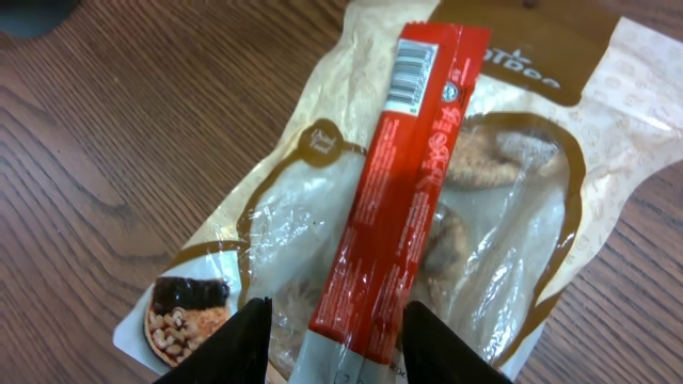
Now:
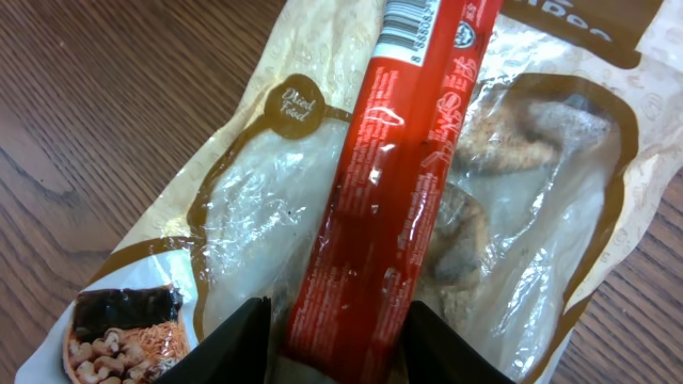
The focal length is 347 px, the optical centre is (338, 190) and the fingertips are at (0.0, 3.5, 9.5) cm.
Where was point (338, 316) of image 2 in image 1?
[353, 300]
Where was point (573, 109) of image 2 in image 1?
[527, 136]
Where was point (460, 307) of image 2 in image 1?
[444, 293]
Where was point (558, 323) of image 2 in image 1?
[529, 313]
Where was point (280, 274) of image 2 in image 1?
[304, 270]
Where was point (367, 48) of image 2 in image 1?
[373, 98]
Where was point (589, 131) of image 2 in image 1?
[539, 153]
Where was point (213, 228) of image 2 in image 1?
[256, 235]
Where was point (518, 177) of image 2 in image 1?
[491, 191]
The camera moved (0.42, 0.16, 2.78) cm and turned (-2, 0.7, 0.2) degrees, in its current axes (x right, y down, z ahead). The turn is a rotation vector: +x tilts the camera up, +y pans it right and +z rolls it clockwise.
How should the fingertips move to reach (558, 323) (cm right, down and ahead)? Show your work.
Match in image 1: (529, 313)
Lens distortion: small
With the camera's turn undone = (529, 313) rotated by (2, -0.7, -0.2) degrees = (522, 298)
Disparity in x = 522 - 558 = -36 px
Pixels from centre = 522 - 338 = 184 px
Depth = (focal length · move right - pixels from centre · move ahead) / disparity = (347 · 0.42 - 184 · 2.78) / (-36) = (145.74 - 511.52) / (-36) = -365.78 / (-36) = 10.2 cm
Right of the camera = (x - centre x) · depth / focal length = (558 - 338) · 10.2 / 347 = 6.5 cm
Down from the camera = (y - centre y) · depth / focal length = (323 - 190) · 10.2 / 347 = 3.9 cm
From the fingertips = (right, down, depth) - fingertips = (6.5, 3.9, 10.2) - (0.0, 3.5, 9.5) = (6.5, 0.4, 0.7) cm
Would the fingertips close on that exact spot? no
